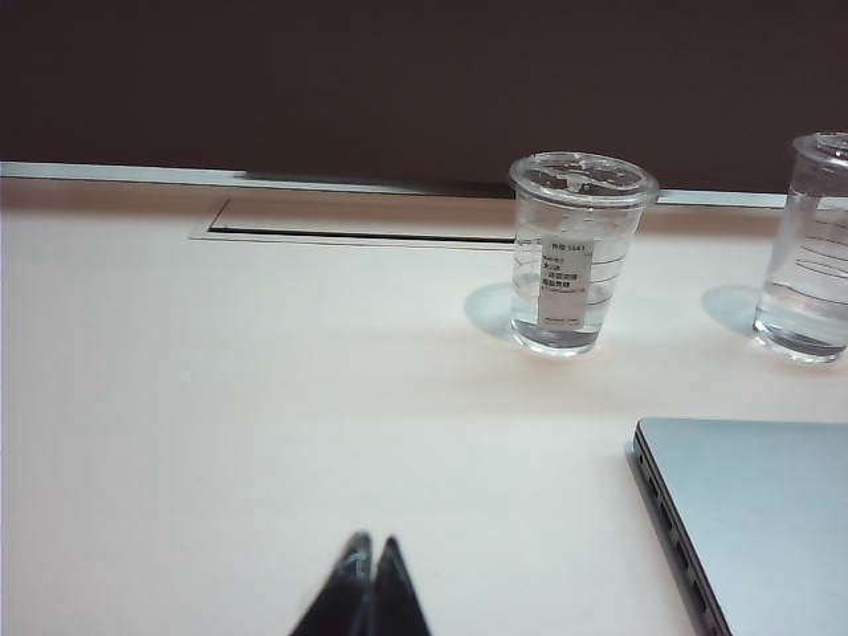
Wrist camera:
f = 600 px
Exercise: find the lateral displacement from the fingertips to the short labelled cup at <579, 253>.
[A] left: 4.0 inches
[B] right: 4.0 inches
B
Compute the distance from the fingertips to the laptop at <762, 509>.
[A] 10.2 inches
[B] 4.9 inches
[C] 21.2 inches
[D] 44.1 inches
A
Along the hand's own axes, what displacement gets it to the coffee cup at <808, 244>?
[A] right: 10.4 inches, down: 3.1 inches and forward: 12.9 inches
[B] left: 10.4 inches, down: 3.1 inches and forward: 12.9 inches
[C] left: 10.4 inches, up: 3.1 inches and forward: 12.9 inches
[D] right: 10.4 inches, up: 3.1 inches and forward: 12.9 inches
A
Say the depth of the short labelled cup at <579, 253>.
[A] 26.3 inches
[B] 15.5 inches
B
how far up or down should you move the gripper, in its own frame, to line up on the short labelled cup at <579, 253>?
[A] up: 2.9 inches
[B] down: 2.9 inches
B
